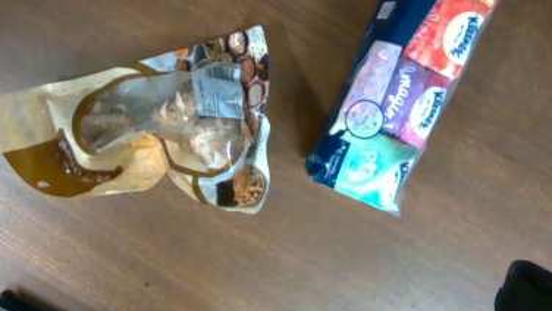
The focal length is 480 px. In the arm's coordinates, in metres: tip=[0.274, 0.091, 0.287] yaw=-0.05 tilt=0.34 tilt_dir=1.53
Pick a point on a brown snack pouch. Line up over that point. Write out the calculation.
Brown snack pouch: at (159, 116)
Going straight down, the gripper lands at: (259, 129)
Offset right in the image ≈ -0.076 m
Offset up in the image ≈ 0.008 m
Image right, in the arm's axes = (cos(yaw), sin(yaw)) = (cos(-0.05), sin(-0.05)) = (0.999, -0.050)
Image up, in the arm's axes = (-sin(yaw), cos(yaw)) = (0.050, 0.999)
Move = offset right · image right + offset up · image up = -0.076 · (0.999, -0.050) + 0.008 · (0.050, 0.999) = (-0.076, 0.012) m
New position = tip + move = (0.274, 0.091) + (-0.076, 0.012) = (0.198, 0.103) m
Distance to move = √((-0.076)² + 0.012²) = 0.077 m
Lined up before the move (within 0.02 m)? 0.077 ≥ 0.02, so no
